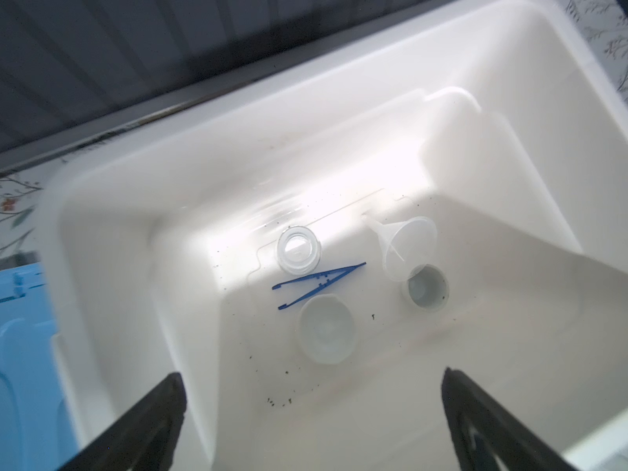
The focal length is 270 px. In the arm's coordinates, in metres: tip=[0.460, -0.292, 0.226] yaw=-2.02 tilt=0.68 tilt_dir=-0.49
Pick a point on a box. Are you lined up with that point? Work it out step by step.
Box: pixel (113, 254)
Going straight down, the gripper lands at: (305, 327)
Offset right in the image ~ -0.118 m
Offset up in the image ~ 0.054 m
Image right, in the arm's axes = (cos(yaw), sin(yaw)) = (cos(-2.02), sin(-2.02)) = (-0.434, -0.901)
Image up, in the arm's axes = (-sin(yaw), cos(yaw)) = (0.901, -0.434)
Move = offset right * image right + offset up * image up = -0.118 * (-0.434, -0.901) + 0.054 * (0.901, -0.434) = (0.100, 0.083) m
Target = tip + move = (0.460, -0.292) + (0.100, 0.083) = (0.560, -0.209) m
Distance to move = sqrt(0.100**2 + 0.083**2) = 0.130 m
Lined up (within 0.02 m)? 0.130 >= 0.02, so no
